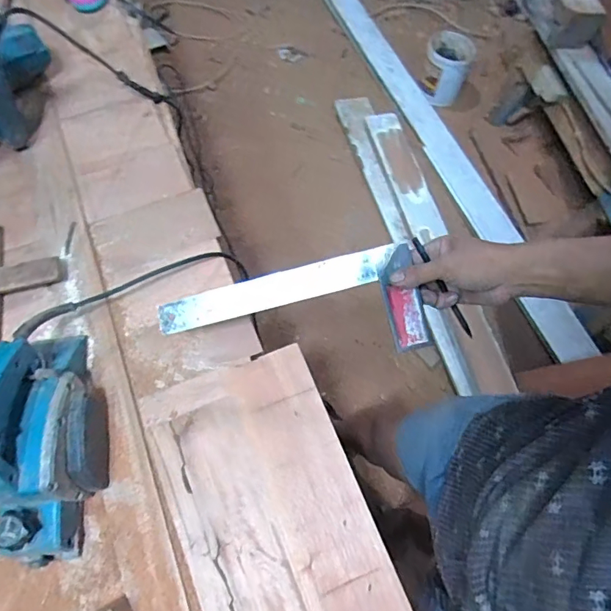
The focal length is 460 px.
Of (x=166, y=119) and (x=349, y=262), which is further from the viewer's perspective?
(x=166, y=119)

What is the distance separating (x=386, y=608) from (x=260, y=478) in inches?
8.06

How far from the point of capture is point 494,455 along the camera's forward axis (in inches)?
19.89

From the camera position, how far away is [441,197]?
5.429 feet

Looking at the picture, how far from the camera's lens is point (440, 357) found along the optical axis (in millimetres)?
1418

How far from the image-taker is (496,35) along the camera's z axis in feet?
7.200

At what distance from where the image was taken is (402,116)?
5.995ft

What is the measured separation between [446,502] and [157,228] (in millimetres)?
570

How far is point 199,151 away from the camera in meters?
1.734

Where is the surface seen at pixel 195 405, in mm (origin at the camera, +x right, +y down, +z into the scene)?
(-149, 137, 633)

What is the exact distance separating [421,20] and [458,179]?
1095mm

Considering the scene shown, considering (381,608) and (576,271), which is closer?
(576,271)

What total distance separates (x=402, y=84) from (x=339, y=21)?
23.34 inches

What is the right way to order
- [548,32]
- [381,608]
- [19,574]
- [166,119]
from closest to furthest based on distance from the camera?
[381,608], [19,574], [166,119], [548,32]

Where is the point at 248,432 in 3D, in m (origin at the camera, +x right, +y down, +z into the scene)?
(-0.071, 0.161, 0.582)

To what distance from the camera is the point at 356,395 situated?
140.2cm

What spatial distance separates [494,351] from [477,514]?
1025 mm

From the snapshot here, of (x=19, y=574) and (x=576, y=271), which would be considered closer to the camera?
(x=576, y=271)

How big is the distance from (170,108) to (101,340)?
1.410ft

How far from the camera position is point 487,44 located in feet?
7.202

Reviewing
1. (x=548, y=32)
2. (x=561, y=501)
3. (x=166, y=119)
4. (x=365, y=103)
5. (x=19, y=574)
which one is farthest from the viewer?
(x=365, y=103)

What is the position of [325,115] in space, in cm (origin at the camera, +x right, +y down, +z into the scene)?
(7.8, -73.8, 183.8)

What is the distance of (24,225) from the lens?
0.728 metres
